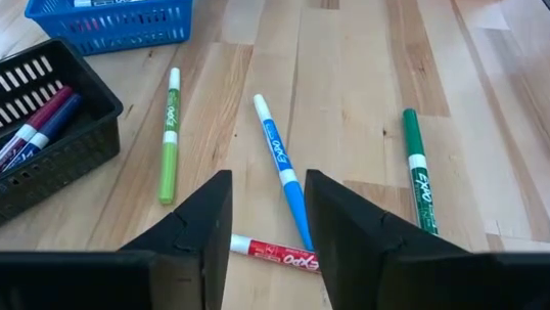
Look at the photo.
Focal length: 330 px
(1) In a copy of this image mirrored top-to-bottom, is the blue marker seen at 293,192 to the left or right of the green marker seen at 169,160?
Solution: right
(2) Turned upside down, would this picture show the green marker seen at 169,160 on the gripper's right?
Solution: yes
